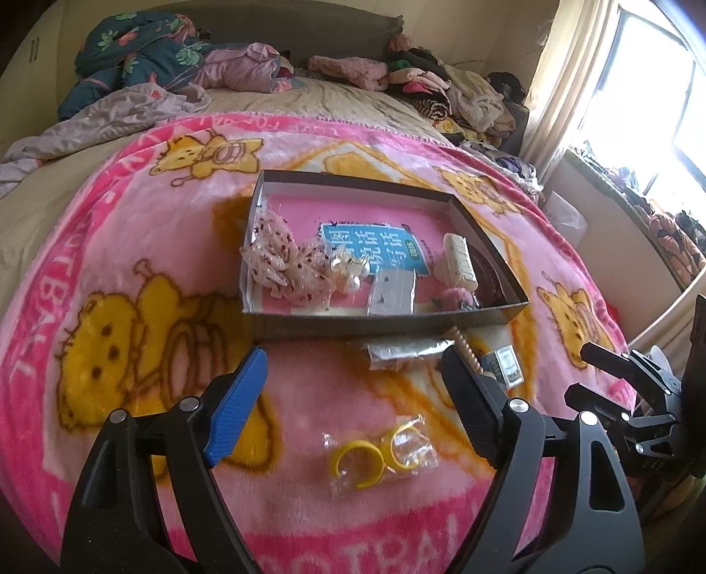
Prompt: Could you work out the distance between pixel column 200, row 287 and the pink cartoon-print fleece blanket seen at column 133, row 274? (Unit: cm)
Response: 8.2 cm

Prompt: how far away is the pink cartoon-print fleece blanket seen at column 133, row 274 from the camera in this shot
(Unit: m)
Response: 0.208 m

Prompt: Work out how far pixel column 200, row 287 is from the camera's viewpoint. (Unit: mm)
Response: 227 mm

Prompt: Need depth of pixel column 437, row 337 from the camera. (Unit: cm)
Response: 24.0 cm

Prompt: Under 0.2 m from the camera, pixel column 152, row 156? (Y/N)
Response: N

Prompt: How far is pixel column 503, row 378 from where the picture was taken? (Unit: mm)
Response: 222 mm

